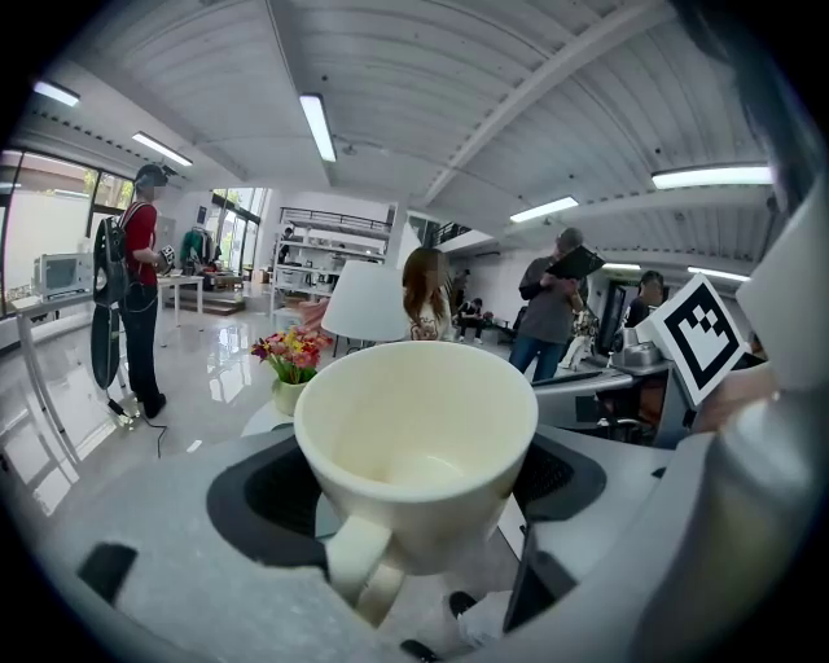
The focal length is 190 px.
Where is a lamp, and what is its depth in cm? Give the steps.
Location: (364, 310)
Endpoints: (361, 340), (377, 264)
Size in pixels = sqrt((377 - 361)**2 + (340 - 264)**2) = 78 px
Physical size ~ 16.9 cm
Distance = focal length * physical size / size in pixels = 190 * 16.9 / 78 = 41.2 cm
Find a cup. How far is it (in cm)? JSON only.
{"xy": [416, 434], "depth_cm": 10.5}
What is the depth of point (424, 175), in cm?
269.6
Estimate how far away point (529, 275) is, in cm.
138.8
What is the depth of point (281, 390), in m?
0.376
